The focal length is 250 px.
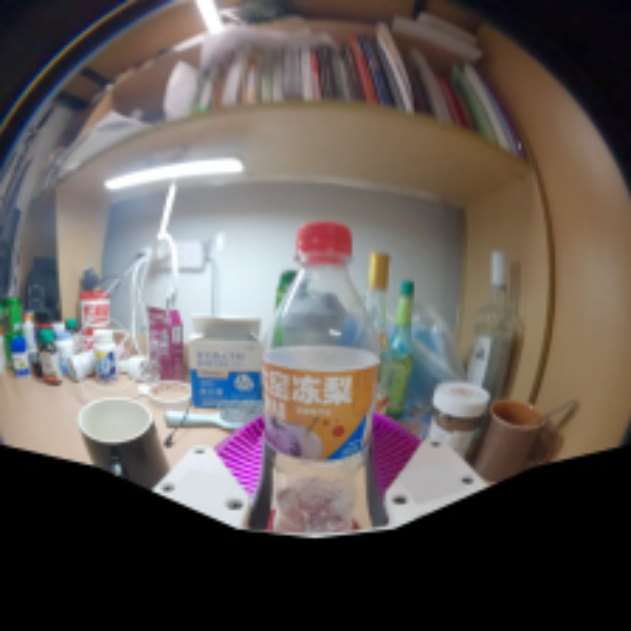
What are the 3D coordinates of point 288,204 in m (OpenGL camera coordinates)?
(-0.077, 0.297, -0.617)

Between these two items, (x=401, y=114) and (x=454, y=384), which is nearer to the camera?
(x=401, y=114)

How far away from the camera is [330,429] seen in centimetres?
9.3

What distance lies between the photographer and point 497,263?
1.046ft

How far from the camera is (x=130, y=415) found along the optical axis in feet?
0.621

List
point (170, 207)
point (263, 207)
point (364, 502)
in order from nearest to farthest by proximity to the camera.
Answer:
1. point (364, 502)
2. point (170, 207)
3. point (263, 207)

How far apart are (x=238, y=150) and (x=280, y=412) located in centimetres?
43.0

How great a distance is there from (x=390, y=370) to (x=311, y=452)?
0.283 metres

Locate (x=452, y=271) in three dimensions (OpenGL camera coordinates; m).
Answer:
(0.397, 0.124, -0.639)

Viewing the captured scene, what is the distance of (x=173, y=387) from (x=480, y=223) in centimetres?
76.4

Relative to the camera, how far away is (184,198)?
0.602 meters

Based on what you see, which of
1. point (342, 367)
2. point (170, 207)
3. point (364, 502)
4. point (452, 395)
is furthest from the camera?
point (170, 207)

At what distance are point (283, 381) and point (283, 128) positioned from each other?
357 millimetres

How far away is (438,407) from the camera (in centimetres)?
27.5

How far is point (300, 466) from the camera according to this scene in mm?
98

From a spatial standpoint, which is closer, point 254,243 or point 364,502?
point 364,502

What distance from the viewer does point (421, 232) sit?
0.627m

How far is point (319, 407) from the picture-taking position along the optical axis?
0.092 m

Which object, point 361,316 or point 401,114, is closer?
point 361,316

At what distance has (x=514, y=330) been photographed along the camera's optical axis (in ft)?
1.019

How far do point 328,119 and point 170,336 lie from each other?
48.2cm

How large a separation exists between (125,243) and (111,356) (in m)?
0.451

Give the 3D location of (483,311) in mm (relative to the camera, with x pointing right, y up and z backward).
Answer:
(276, 5, -342)
